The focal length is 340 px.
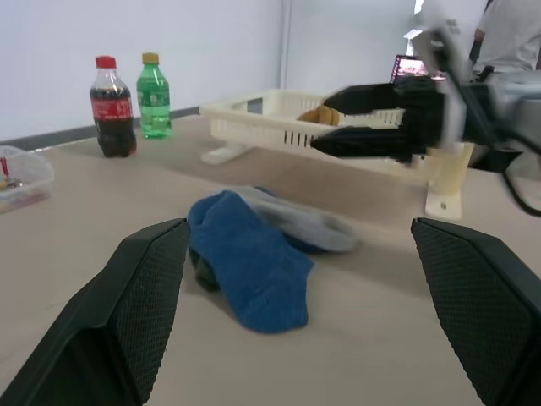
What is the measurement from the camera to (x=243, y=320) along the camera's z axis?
0.252 m

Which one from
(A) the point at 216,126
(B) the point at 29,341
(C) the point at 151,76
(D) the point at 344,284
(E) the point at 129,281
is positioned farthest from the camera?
(C) the point at 151,76

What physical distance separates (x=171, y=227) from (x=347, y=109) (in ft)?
0.969

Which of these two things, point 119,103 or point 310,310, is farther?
point 119,103

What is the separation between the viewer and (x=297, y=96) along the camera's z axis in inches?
26.23

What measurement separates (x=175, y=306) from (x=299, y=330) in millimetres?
181

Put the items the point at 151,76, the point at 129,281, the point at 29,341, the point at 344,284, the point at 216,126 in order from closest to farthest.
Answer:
1. the point at 129,281
2. the point at 29,341
3. the point at 344,284
4. the point at 216,126
5. the point at 151,76

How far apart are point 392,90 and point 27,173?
1.525ft

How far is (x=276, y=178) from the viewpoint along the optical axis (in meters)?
0.517

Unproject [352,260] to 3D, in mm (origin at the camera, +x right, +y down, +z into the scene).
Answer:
(81, 52, 326)

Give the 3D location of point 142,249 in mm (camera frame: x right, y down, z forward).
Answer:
(-28, 9, 73)

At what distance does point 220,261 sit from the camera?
0.913 ft

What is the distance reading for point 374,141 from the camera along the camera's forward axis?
0.270 meters

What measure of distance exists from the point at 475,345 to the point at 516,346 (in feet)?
0.040

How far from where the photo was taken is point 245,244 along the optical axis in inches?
11.49

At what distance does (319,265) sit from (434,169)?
0.166m

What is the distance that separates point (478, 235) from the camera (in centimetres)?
7.8

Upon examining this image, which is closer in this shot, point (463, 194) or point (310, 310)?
point (310, 310)

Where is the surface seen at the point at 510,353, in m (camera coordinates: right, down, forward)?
(0.045, 0.027, 0.061)

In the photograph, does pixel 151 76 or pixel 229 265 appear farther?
pixel 151 76

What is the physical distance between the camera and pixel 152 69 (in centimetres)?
60.8

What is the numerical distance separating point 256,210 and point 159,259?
281 millimetres

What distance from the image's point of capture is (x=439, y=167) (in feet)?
1.160
